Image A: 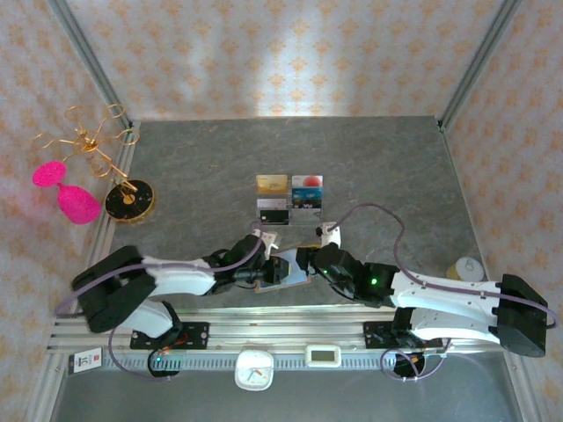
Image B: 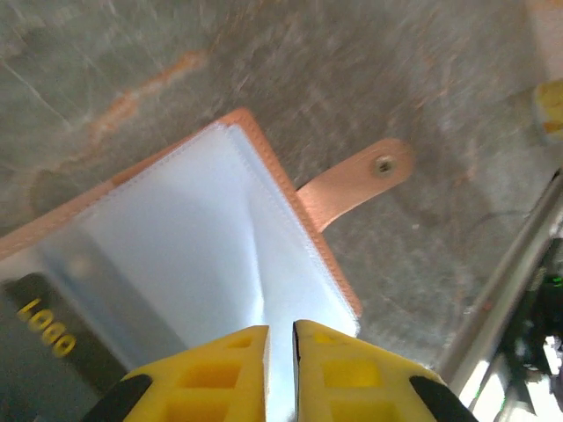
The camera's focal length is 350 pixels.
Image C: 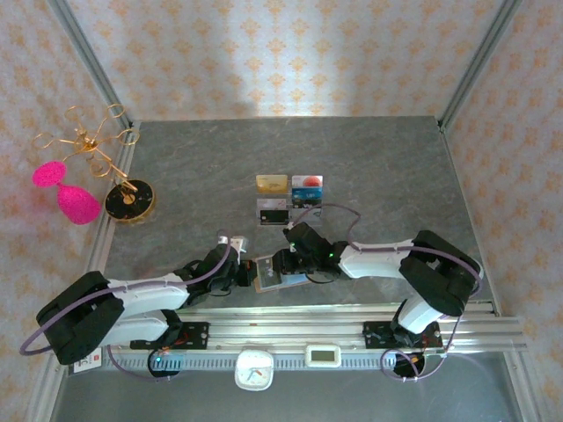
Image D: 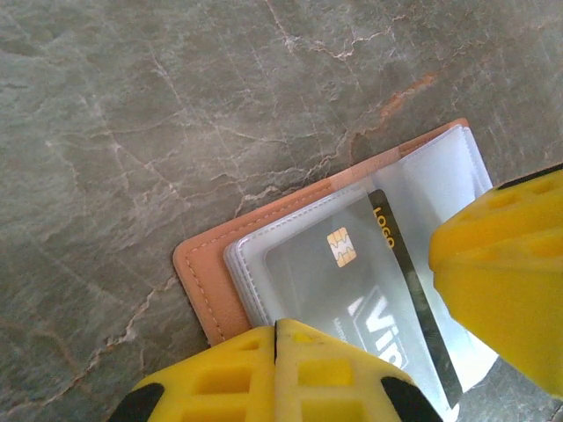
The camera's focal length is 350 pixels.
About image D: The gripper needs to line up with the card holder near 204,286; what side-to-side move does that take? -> left 2.1 cm
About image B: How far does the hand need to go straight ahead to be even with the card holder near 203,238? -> 2.9 cm
